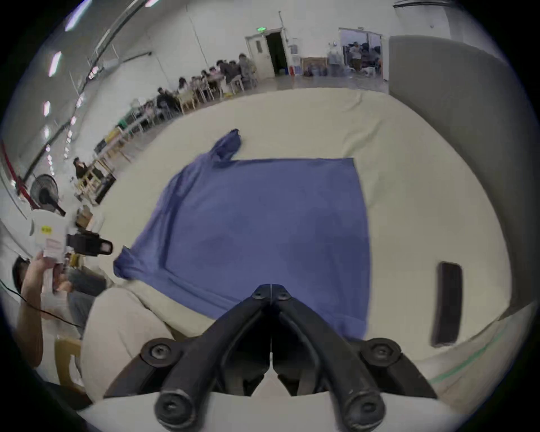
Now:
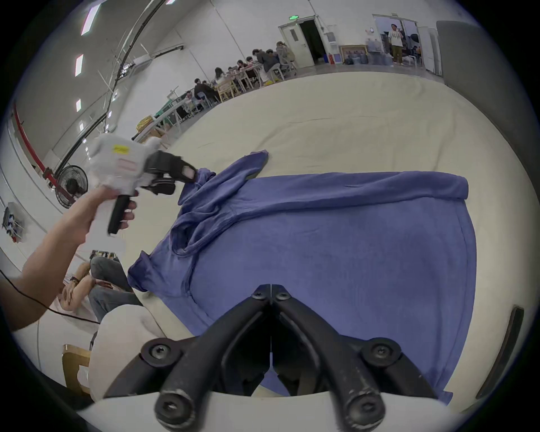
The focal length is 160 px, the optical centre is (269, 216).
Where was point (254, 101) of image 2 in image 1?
[212, 118]
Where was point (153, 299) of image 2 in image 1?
[135, 282]
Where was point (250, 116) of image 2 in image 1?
[207, 133]
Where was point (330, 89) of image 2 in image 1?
[275, 107]
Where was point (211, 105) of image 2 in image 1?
[172, 115]
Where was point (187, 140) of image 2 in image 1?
[151, 153]
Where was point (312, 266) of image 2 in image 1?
[242, 234]
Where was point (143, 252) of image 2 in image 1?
[124, 247]
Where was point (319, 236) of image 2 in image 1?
[247, 217]
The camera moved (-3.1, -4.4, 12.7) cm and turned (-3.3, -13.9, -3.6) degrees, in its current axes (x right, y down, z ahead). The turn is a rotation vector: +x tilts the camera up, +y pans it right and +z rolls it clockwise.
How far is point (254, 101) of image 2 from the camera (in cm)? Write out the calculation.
Match in image 1: (212, 118)
Lens distortion: too large to triangulate
Depth ≈ 76.4 cm
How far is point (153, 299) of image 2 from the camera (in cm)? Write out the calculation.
Match in image 1: (135, 282)
Lens distortion: too large to triangulate
Depth ≈ 24.4 cm
